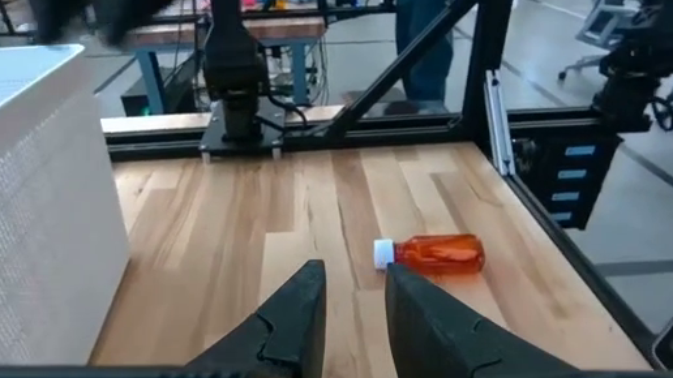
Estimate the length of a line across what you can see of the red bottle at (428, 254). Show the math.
True size ~ 10.9 cm
Opposite edges: (374, 254), (484, 254)
Size in the image = 484 - 374 = 110 px
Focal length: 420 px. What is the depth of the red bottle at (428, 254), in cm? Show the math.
Depth = focal length * true size / size in the image = 420 * 10.9 / 110 = 41.6 cm
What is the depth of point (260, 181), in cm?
60.7
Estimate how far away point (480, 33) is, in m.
0.603
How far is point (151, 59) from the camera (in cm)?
168.7
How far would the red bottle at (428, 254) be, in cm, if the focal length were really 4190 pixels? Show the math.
Depth = focal length * true size / size in the image = 4190 * 10.9 / 110 = 415.2 cm
